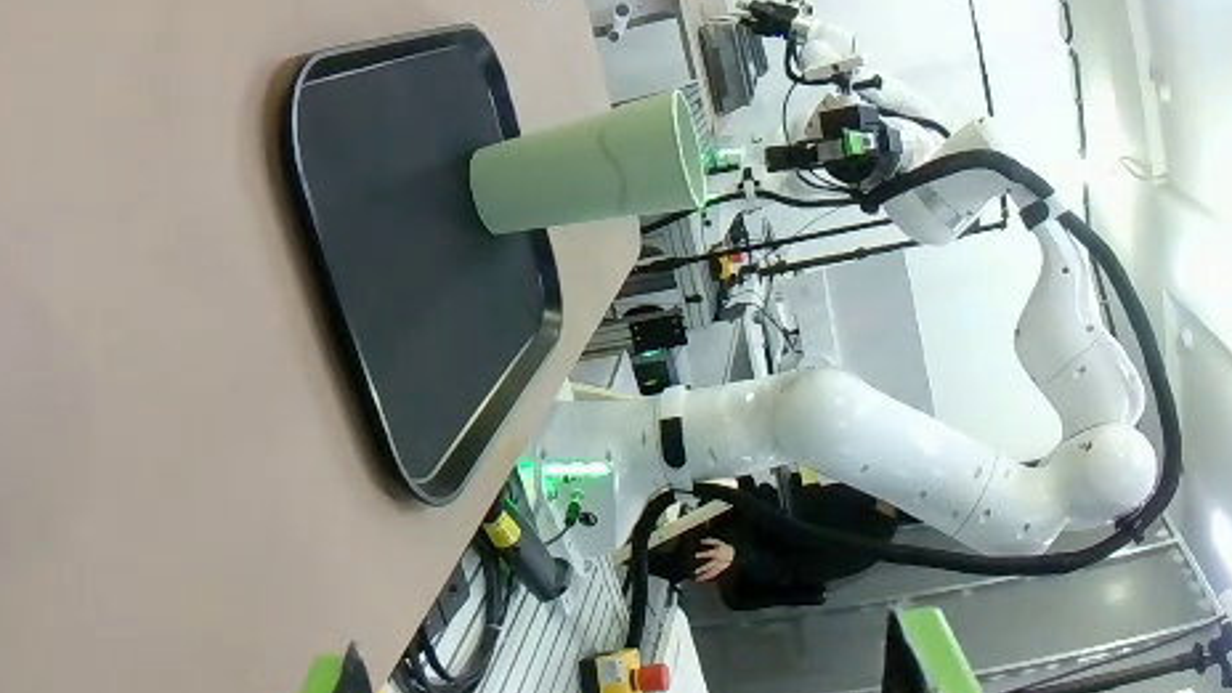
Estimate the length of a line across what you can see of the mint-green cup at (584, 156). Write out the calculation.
Physical size: about 6.9 cm
Endpoints: (579, 121), (593, 219)
Size in pixels = sqrt((593 - 579)^2 + (219 - 121)^2) = 99 px
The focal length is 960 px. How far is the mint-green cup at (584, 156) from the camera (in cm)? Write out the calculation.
Distance = focal length * physical size / size in pixels = 960 * 6.9 / 99 = 66.9 cm
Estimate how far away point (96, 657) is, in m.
0.280
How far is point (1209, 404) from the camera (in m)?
3.573
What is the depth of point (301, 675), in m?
0.391
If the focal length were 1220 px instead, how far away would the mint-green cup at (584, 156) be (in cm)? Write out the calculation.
Distance = focal length * physical size / size in pixels = 1220 * 6.9 / 99 = 85.0 cm
